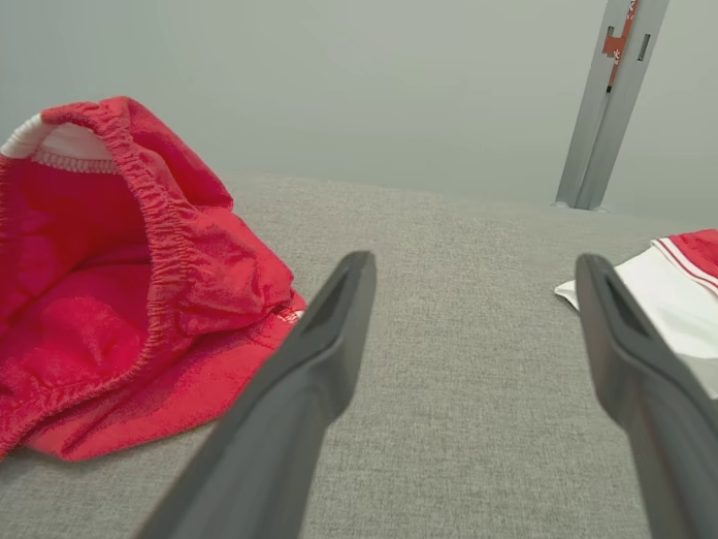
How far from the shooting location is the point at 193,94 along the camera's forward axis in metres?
0.761

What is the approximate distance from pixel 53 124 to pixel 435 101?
0.568m

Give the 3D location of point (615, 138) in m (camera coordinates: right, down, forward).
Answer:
(0.377, -0.193, 0.685)

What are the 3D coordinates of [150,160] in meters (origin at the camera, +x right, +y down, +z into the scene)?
(-0.090, -0.049, 0.241)

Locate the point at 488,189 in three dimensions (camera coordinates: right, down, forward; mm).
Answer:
(201, -125, 762)

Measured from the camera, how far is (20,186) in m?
0.231

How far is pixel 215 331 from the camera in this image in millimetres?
254

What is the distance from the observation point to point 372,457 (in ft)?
0.735

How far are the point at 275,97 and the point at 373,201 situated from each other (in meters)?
0.387

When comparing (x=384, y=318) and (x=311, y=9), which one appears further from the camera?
(x=311, y=9)

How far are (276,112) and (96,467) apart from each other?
0.611 meters

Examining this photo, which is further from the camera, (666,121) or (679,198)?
(679,198)

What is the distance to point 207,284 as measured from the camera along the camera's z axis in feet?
0.795

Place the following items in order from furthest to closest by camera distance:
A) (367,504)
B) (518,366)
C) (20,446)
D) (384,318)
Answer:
(384,318), (518,366), (20,446), (367,504)

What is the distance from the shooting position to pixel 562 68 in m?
0.645

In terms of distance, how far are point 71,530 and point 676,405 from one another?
0.713ft

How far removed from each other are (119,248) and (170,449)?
0.111 metres

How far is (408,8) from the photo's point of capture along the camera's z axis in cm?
64.3

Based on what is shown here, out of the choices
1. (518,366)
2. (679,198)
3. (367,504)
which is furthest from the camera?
(679,198)

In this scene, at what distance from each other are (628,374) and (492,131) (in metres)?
0.694

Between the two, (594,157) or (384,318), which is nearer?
(384,318)

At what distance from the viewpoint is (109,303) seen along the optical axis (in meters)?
0.258

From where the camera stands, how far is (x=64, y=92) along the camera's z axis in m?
0.789
